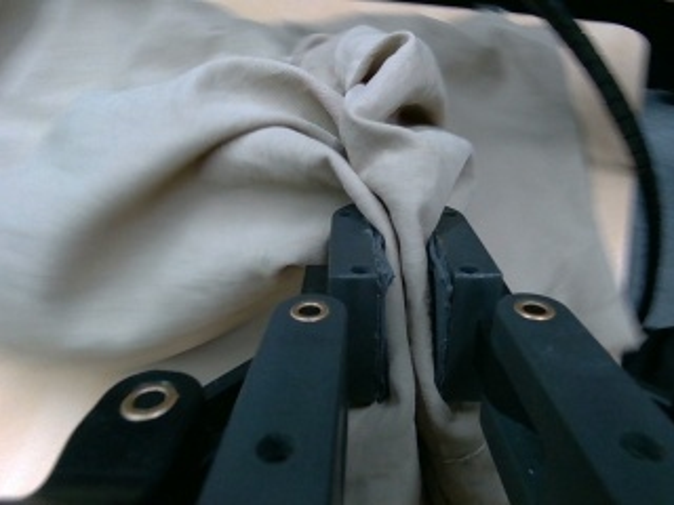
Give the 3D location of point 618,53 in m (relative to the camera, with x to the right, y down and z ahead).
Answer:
(0.185, -0.131, 0.289)

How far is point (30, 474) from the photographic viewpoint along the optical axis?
209 mm

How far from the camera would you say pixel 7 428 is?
0.22m

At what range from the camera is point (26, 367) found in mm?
241

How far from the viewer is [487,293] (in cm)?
8.1

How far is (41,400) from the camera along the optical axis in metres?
0.23

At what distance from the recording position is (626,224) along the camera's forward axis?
0.24 m

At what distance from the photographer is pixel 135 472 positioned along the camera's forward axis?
5.1 cm

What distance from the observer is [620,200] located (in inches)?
9.54

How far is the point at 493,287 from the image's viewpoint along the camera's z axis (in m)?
0.08

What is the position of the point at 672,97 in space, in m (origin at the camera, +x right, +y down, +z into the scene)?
(0.899, -0.415, 1.166)
